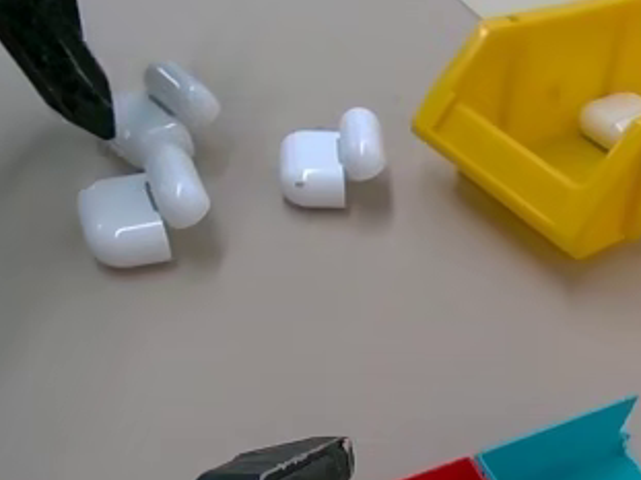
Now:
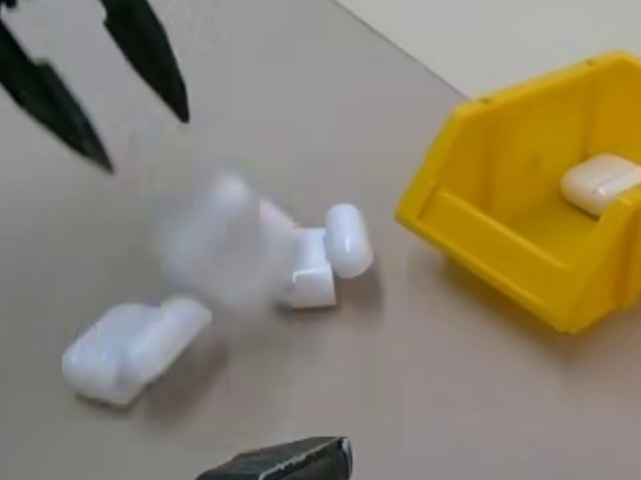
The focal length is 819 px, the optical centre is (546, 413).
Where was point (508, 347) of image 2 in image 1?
[513, 264]
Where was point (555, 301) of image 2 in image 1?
[564, 220]
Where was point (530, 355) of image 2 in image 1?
[534, 274]
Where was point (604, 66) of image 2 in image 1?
[635, 0]
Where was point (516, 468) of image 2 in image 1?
[511, 377]
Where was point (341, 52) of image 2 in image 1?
out of view
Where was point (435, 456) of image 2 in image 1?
[433, 357]
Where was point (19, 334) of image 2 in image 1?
[26, 200]
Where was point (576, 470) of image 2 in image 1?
[570, 385]
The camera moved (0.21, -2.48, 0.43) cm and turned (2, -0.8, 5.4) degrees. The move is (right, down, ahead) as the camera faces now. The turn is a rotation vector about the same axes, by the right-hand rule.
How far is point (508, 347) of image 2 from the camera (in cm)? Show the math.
Same point in image 1: (513, 264)
Lens distortion: small
Without the rotation = (513, 264) rotated by (-2, 0.8, -5.4) degrees = (512, 297)
Disparity in y = 297 - 347 = -50 px
Pixels from centre = 297 - 413 = -116 px
Depth = (focal length · move down - pixels from centre · move ahead) / disparity = (819 · (-2.48) - (-116) · 0.43) / (-50) = (-2031.12 - (-49.88)) / (-50) = -1981.24 / (-50) = 39.6 cm
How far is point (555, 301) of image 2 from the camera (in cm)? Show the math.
Same point in image 1: (564, 220)
Lens distortion: small
Without the rotation = (564, 220) rotated by (-2, 0.8, -5.4) degrees = (558, 248)
Disparity in y = 248 - 301 = -53 px
Pixels from centre = 248 - 413 = -165 px
Depth = (focal length · move down - pixels from centre · move ahead) / disparity = (819 · (-2.48) - (-165) · 0.43) / (-53) = (-2031.12 - (-70.95)) / (-53) = -1960.17 / (-53) = 37.0 cm
